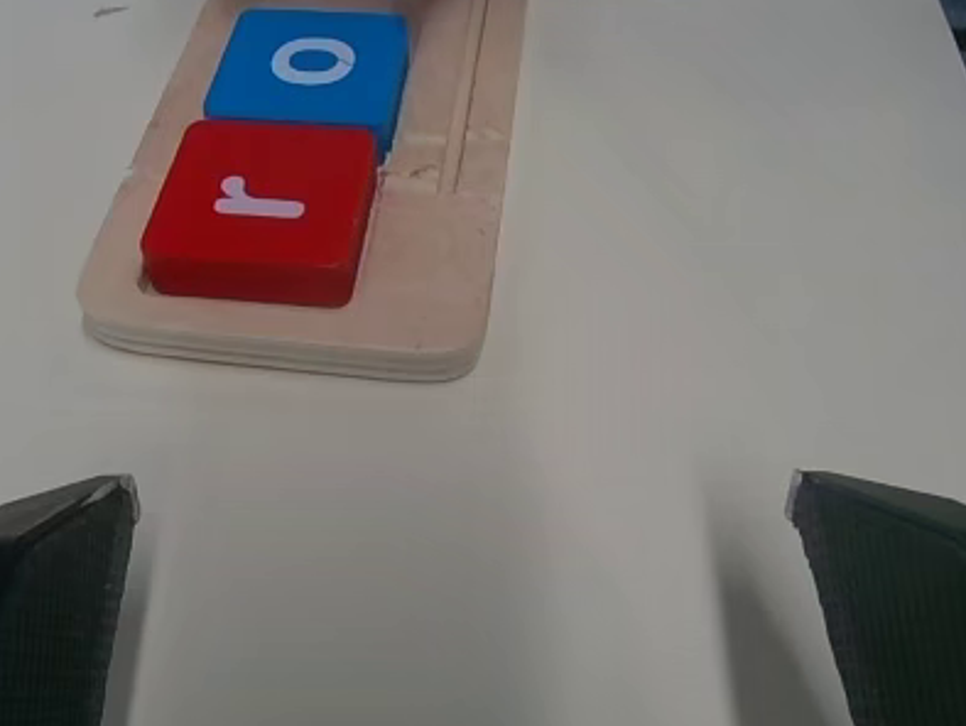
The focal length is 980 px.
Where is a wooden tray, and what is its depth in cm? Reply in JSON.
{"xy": [413, 327], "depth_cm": 13.7}
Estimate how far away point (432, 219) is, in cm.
15.0
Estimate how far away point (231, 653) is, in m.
0.115
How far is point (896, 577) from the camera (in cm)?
8.4
